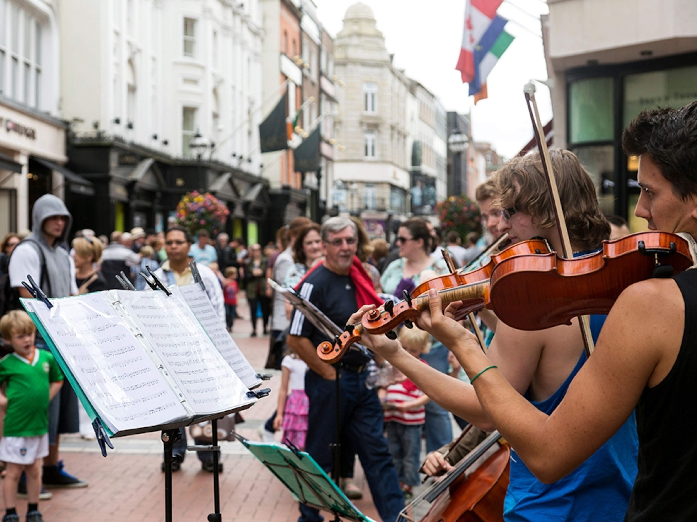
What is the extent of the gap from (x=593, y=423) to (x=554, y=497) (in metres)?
0.71

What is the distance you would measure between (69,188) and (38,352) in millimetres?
16512

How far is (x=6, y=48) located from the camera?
18.6 metres

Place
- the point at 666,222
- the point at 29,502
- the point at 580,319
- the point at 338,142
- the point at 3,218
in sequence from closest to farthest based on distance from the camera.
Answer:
the point at 666,222
the point at 580,319
the point at 29,502
the point at 3,218
the point at 338,142

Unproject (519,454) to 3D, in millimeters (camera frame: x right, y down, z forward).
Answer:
(373, 422, 1750)

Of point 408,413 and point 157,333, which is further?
point 408,413

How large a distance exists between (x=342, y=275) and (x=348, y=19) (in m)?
65.7

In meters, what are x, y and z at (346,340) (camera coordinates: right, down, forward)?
(-0.01, 0.26, 2.63)

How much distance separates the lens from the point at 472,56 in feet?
36.7

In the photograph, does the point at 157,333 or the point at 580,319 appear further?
the point at 157,333

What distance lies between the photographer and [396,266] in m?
7.34

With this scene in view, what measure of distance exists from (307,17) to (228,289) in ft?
107

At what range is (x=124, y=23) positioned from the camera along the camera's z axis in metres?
24.1

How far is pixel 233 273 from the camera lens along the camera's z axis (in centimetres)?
1733

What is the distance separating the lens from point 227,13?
3250 cm

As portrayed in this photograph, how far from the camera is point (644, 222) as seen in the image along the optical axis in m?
11.1

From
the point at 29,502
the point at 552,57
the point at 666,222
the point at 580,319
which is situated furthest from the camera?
the point at 552,57

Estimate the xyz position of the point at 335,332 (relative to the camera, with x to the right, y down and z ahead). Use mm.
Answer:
(-72, 380, 4277)

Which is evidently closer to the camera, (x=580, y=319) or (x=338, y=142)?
(x=580, y=319)

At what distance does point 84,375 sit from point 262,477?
4627 mm

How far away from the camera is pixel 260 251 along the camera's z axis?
1731cm

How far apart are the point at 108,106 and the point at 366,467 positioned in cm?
2004

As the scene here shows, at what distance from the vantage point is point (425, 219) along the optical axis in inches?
295
